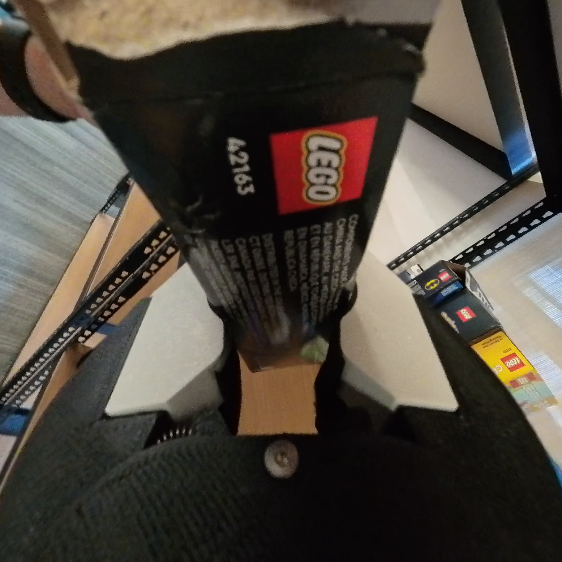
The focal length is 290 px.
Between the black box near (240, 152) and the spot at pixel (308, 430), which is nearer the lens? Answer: the black box near (240, 152)
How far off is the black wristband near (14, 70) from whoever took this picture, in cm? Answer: around 18.2 cm
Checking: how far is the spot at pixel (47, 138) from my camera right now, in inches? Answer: around 78.1 in
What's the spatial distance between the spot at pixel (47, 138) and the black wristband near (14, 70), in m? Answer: around 2.472 m
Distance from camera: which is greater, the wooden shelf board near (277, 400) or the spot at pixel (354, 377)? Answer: the wooden shelf board near (277, 400)
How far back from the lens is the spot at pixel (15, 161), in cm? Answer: around 169.8 cm
